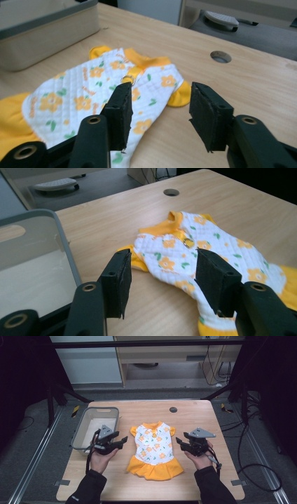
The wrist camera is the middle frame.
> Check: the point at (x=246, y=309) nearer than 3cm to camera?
No
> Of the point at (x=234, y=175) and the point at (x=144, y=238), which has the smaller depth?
Closer: the point at (x=144, y=238)
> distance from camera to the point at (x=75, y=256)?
About 29.1cm.
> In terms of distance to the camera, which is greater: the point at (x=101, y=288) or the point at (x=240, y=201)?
I'd go with the point at (x=240, y=201).
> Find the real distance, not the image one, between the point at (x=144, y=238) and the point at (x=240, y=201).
Close to 32.0cm.
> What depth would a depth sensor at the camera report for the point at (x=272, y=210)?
39.2cm.
